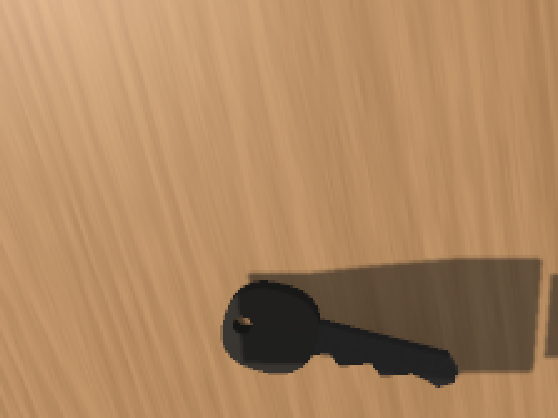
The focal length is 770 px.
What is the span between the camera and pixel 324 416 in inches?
6.75

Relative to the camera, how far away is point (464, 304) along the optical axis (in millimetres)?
156

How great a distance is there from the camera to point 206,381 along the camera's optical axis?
17.2cm

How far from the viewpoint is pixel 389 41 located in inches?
5.45

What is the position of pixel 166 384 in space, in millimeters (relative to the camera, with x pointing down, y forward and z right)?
(38, 174, -24)

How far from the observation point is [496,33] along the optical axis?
0.14m

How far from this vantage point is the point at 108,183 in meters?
0.16

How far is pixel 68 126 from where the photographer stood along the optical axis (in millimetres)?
154

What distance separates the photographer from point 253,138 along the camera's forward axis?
0.15 m

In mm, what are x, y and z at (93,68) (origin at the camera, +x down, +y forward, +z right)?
(-26, 149, -34)

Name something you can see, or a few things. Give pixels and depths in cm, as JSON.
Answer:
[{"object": "key", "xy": [306, 334], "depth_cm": 16.0}]
